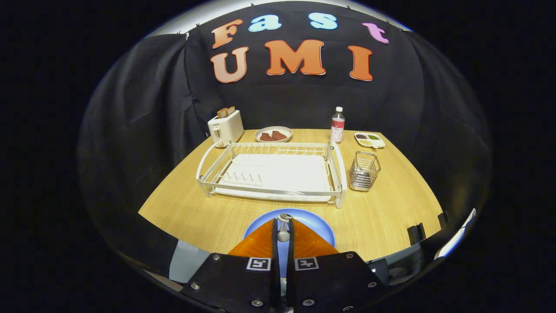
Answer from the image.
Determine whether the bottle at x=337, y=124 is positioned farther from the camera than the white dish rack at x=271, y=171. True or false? True.
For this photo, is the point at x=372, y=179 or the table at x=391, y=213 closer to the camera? The table at x=391, y=213.
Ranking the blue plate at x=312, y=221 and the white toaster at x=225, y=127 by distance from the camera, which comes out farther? The white toaster.
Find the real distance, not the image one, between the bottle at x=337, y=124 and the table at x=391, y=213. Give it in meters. 0.455 meters.
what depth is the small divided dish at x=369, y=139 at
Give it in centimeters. 61.2 centimeters.
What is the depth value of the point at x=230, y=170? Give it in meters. 0.505 meters.
